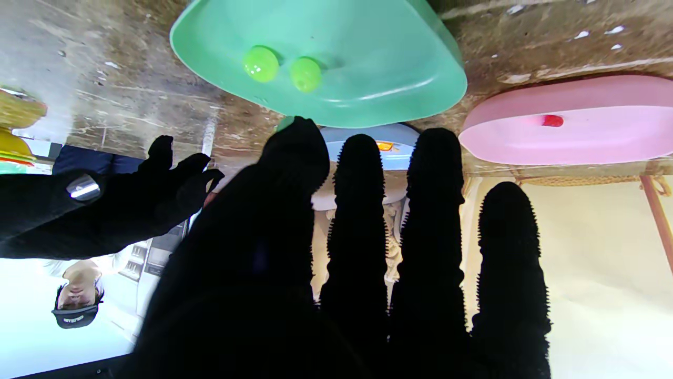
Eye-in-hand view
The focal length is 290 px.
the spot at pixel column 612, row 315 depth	375 mm
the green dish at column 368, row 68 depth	176 mm
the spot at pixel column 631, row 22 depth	121 mm
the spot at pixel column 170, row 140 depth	281 mm
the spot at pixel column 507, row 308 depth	94 mm
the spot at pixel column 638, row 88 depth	143 mm
